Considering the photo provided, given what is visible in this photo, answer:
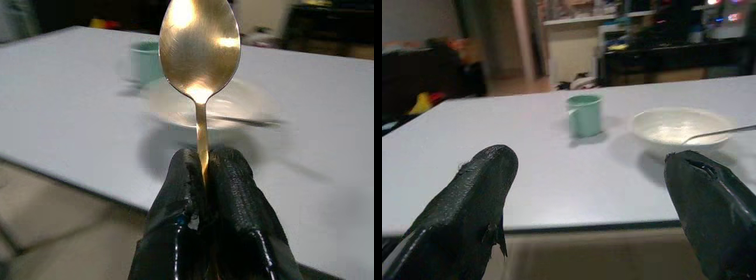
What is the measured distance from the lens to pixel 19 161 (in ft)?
0.947

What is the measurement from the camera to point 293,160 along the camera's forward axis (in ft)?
0.960

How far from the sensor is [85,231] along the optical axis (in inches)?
34.61

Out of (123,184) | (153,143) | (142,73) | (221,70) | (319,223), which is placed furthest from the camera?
(142,73)

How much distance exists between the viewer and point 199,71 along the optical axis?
0.121 meters

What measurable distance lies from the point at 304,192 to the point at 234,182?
0.711 ft

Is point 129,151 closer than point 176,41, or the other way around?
point 176,41

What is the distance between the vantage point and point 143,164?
28.4cm

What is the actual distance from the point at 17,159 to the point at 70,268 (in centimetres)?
67.0

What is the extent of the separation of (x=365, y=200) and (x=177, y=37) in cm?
25.0

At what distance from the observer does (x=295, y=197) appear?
9.63 inches

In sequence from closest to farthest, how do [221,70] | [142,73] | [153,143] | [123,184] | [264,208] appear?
[264,208], [221,70], [123,184], [153,143], [142,73]

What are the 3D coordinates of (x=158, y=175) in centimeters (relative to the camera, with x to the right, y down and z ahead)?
(-3.3, 4.3, 27.0)

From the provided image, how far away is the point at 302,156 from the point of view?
11.68 inches

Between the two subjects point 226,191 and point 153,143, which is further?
point 153,143

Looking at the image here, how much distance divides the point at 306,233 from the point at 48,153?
303 mm

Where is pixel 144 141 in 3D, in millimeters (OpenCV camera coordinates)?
(-57, 7, 319)

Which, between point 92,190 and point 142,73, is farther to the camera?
point 142,73

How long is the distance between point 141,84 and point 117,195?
23.9 cm

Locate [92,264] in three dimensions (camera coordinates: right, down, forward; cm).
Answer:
(-31.9, 42.8, 79.5)

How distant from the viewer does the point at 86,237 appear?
2.825ft

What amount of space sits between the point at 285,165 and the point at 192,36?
0.717 feet

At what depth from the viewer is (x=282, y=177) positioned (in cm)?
26.8
